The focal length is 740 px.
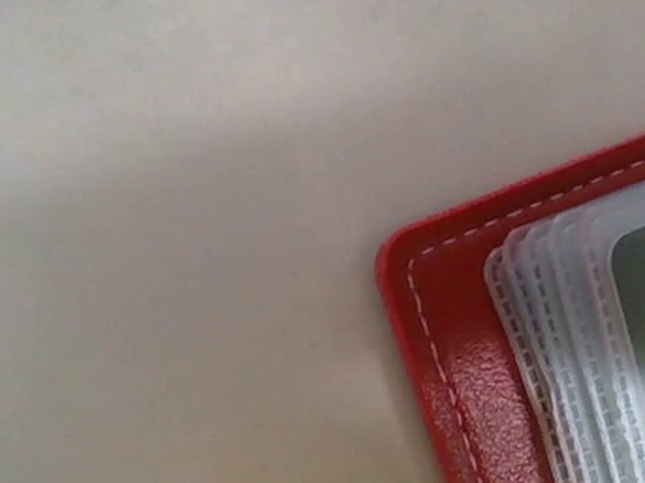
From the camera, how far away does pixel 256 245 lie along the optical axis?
7.6cm

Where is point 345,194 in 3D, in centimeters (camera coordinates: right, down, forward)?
(0.2, -0.5, 7.8)

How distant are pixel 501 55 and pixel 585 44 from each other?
0.01m

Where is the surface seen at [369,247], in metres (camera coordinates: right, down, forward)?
(0.005, 0.001, 0.079)

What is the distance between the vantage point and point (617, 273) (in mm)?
84

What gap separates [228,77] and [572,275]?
0.04 m

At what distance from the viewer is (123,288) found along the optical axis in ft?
0.24

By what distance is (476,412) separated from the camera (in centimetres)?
8.0

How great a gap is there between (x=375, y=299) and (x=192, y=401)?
2.2 centimetres

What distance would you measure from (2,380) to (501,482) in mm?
54

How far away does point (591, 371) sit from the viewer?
83 mm

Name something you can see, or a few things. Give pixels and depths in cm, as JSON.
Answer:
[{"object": "counter", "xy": [68, 230], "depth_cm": 7.3}]

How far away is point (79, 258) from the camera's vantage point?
7.3 centimetres

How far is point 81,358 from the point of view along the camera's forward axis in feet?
0.24

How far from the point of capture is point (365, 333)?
7.9cm
